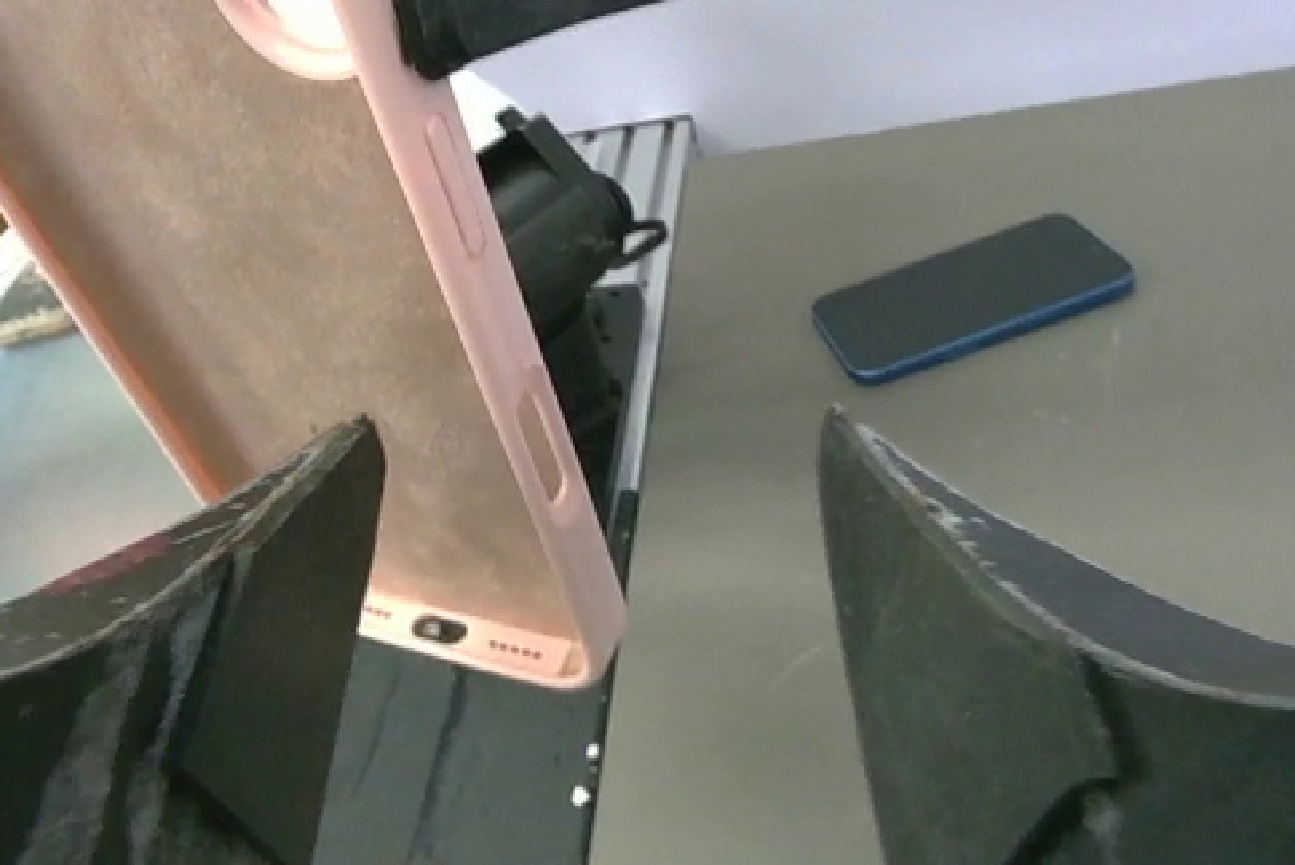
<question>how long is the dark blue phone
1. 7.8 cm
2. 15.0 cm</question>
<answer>2. 15.0 cm</answer>
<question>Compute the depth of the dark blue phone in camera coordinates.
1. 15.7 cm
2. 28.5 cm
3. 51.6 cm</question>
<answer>3. 51.6 cm</answer>
